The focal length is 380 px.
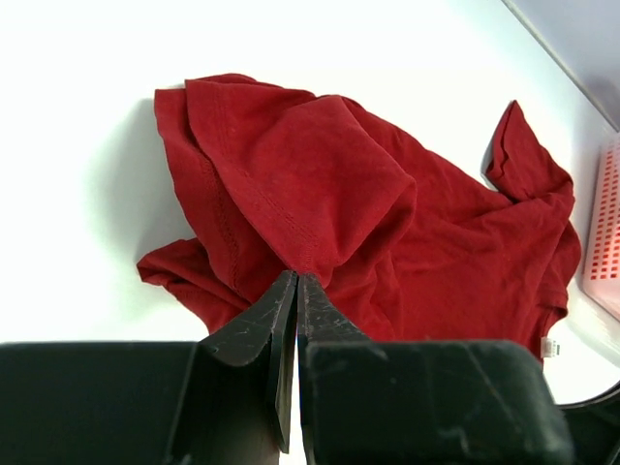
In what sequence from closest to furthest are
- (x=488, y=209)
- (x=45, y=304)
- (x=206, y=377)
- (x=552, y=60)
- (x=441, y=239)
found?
(x=206, y=377)
(x=45, y=304)
(x=441, y=239)
(x=488, y=209)
(x=552, y=60)

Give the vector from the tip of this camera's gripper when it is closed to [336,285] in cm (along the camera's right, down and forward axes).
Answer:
(2.3, 1.7, 11.8)

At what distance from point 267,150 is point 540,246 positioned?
38.5 centimetres

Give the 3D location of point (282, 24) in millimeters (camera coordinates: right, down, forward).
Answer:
(-26, -182, 320)

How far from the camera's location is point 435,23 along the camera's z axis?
1.419 feet

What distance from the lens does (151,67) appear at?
26.1cm

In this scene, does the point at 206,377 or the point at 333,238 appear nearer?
the point at 206,377

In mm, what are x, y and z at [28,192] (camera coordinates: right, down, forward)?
(-167, -27, 220)

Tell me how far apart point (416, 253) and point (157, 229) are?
0.236 metres

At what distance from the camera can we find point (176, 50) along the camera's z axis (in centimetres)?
27.1

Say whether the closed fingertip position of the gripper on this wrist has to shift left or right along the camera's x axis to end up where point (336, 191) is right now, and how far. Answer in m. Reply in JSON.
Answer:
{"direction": "right", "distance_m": 0.021}

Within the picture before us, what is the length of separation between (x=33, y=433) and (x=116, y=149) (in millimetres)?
253

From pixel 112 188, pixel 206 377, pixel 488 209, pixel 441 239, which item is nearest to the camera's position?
pixel 206 377

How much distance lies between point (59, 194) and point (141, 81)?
0.093m

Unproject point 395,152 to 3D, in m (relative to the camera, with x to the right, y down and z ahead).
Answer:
(0.078, -0.080, 0.357)

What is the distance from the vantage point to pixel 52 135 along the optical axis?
0.750 ft

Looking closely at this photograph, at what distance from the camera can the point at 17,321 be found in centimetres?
21.3

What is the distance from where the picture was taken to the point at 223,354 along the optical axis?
2.75 inches

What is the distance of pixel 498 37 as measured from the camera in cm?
50.1

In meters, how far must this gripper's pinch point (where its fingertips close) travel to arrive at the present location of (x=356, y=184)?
0.113

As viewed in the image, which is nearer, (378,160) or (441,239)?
(378,160)

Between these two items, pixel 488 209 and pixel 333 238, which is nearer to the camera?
pixel 333 238

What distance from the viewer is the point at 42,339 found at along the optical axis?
8.58 inches

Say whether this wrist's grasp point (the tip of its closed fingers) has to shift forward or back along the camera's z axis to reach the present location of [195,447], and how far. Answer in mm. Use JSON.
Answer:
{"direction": "back", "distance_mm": 110}

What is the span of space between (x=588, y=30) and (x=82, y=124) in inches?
27.17

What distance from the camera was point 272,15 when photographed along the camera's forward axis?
316 mm
